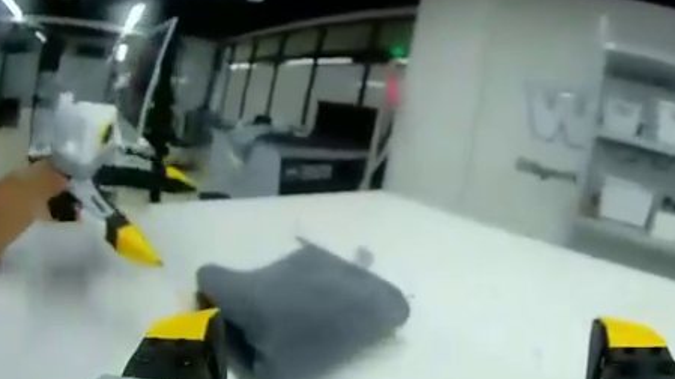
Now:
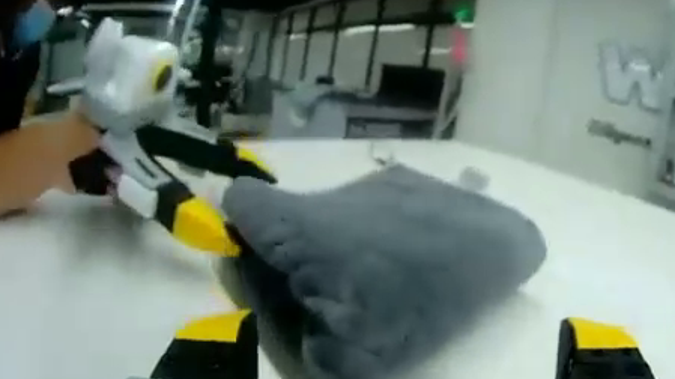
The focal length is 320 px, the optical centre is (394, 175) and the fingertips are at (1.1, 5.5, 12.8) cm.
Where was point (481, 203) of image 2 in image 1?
[363, 277]
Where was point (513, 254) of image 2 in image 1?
[376, 315]
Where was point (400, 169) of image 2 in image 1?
[312, 248]
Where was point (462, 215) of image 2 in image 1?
[347, 287]
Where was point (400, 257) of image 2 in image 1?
[304, 314]
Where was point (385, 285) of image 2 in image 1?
[295, 332]
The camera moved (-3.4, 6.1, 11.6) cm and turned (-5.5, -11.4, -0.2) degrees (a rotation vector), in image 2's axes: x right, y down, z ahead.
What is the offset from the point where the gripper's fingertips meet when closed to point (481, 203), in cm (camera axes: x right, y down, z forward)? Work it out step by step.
Match in image 1: (363, 277)
Lens distortion: too large to triangulate
Depth ≈ 23.2 cm
Right of the camera ≈ 6.5 cm
Down from the camera ≈ 2.1 cm
From the fingertips = (right, down, depth) - fingertips = (6.5, 2.1, 23.2) - (1.1, 5.5, 12.8) = (5.4, -3.4, 10.4) cm
Between the fingers? no
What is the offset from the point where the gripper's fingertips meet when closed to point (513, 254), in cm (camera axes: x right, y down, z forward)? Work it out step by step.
Match in image 1: (376, 315)
Lens distortion: too large to triangulate
Depth ≈ 19.2 cm
Right of the camera ≈ 7.6 cm
Down from the camera ≈ 5.1 cm
From the fingertips = (right, down, depth) - fingertips = (7.6, 5.1, 19.2) - (1.1, 5.5, 12.8) = (6.5, -0.4, 6.4) cm
Between the fingers? no
